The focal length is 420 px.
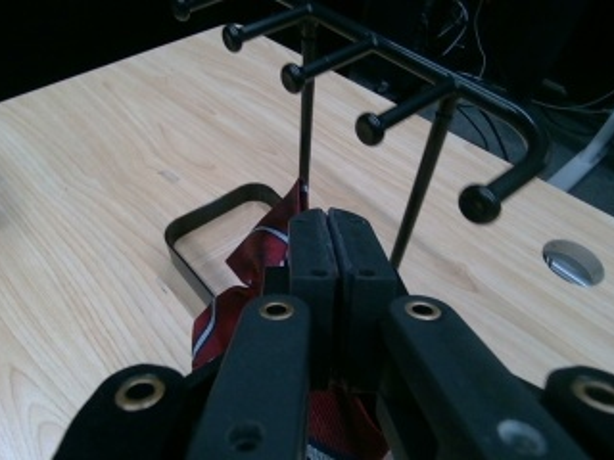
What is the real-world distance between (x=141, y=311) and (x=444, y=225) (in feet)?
0.872

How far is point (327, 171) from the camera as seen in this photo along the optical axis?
16.51 inches

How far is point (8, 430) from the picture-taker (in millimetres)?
243

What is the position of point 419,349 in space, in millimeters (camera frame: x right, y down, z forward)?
(17, 18, 64)

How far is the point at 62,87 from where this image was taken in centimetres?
48.9

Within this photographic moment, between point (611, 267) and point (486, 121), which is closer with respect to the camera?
point (611, 267)

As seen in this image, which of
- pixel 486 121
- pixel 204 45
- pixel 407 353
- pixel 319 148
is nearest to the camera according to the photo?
pixel 407 353

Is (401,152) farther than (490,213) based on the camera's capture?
Yes

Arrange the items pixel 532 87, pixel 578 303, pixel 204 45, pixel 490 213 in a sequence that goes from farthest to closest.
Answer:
pixel 532 87 → pixel 204 45 → pixel 578 303 → pixel 490 213

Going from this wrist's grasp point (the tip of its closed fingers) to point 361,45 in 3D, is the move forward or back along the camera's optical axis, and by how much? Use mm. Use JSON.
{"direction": "forward", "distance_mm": 75}

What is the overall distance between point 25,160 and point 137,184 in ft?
0.404

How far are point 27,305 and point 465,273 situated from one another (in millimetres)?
339

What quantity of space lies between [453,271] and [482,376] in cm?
30.5

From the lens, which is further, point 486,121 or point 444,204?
point 486,121

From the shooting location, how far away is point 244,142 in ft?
1.446

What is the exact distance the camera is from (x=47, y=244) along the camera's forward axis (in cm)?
33.5

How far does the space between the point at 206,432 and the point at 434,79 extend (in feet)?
0.548

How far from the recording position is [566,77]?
176.9 centimetres

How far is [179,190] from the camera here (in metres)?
0.386

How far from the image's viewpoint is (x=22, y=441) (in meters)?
0.239

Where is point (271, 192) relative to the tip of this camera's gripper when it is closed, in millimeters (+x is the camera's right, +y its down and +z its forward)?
(-35, -38, 244)

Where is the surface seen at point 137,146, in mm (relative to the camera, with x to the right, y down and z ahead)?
(-176, -87, 425)

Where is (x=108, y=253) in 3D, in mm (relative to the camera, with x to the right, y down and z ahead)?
(-162, 20, 333)

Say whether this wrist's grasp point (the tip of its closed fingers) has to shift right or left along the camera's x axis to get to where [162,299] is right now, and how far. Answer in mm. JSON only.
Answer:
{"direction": "left", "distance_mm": 113}

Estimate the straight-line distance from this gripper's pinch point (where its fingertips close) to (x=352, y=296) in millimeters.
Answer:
32

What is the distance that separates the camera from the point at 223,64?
548mm

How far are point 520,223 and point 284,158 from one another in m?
0.232
